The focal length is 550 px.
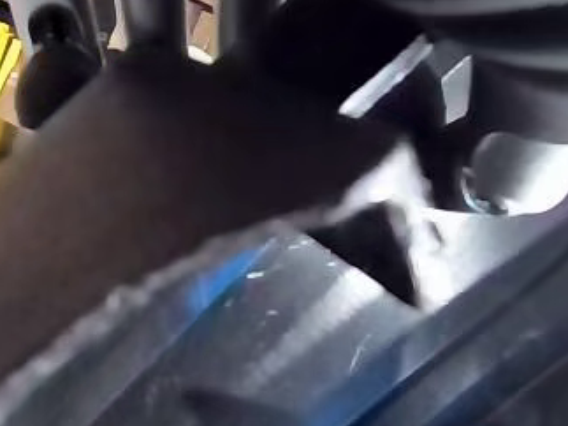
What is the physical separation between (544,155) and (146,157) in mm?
61

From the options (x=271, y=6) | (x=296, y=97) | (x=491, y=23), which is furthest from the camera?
(x=271, y=6)

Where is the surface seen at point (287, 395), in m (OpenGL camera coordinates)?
(0.001, -0.061, -0.185)

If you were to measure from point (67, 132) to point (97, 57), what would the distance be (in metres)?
0.047

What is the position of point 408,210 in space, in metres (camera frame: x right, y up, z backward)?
(0.021, 0.000, -0.102)

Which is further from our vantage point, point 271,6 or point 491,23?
point 271,6

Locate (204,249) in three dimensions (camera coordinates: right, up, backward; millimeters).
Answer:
(-11, -5, -75)

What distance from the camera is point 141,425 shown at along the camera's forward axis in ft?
0.497

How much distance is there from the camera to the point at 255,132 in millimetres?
87

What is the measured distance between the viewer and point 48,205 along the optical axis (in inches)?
3.18

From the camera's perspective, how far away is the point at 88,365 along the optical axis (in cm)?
10.2

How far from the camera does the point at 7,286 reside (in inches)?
2.92

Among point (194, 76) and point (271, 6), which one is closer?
point (194, 76)

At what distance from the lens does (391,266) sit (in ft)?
0.390

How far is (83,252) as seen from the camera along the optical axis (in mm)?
76

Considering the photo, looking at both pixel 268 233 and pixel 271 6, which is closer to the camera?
pixel 268 233

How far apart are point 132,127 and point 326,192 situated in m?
0.034

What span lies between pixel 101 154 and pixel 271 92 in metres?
0.030

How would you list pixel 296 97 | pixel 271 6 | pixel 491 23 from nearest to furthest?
pixel 491 23 < pixel 296 97 < pixel 271 6

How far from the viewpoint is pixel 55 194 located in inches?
3.22

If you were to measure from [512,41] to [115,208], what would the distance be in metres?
0.055

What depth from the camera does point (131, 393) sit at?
0.471ft
